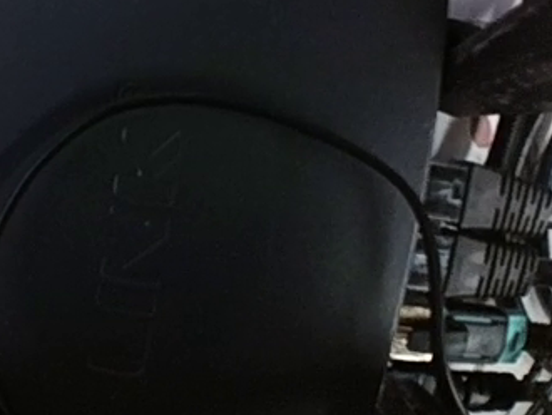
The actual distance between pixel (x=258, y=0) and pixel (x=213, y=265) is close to 4.6 centimetres.
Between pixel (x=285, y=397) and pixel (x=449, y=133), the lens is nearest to pixel (x=285, y=397).
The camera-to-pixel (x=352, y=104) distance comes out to 9.8 centimetres.
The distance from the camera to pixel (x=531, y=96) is 8.9 centimetres.
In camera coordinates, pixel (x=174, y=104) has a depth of 9.4 centimetres.
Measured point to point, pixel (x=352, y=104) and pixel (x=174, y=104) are 3.1 centimetres apart.
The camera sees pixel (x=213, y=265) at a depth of 9.8 centimetres.
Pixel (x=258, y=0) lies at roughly 9.4 centimetres from the camera.
